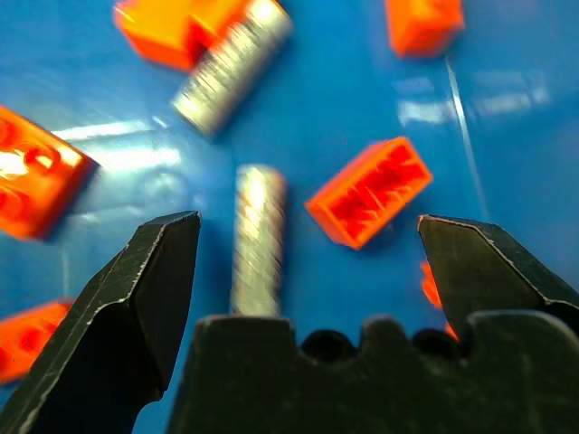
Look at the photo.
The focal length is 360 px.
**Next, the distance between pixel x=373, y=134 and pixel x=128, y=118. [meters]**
0.081 meters

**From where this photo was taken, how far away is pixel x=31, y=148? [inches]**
4.0 inches

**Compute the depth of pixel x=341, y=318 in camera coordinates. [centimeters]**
11.1 centimeters

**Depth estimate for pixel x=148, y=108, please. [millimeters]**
115 millimeters

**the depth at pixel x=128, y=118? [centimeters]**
11.5 centimeters

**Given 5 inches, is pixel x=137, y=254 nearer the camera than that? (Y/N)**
Y

